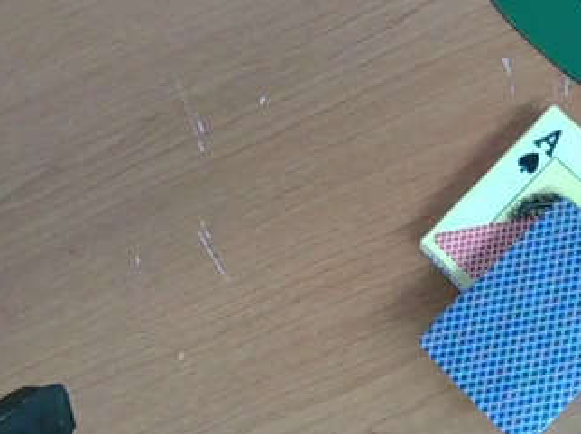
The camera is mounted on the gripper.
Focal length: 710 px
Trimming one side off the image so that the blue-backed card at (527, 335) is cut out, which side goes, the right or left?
Right.
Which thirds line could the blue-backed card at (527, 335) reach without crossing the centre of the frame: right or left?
Right.
